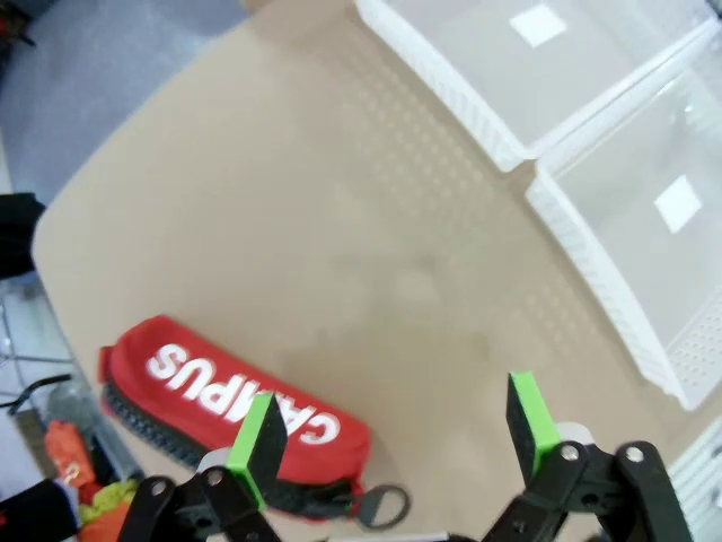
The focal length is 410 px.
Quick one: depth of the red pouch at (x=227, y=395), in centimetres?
29 centimeters
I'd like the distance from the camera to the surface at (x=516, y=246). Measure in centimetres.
31 centimeters
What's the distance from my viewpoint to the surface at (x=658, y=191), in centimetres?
29 centimeters
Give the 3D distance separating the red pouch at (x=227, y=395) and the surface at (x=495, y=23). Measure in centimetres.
39 centimeters
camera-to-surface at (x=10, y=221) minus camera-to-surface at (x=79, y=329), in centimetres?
69 centimeters
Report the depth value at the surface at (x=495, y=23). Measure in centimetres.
31 centimeters
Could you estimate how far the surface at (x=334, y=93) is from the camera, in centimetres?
33 centimeters
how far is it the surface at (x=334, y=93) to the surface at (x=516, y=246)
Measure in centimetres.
20 centimeters
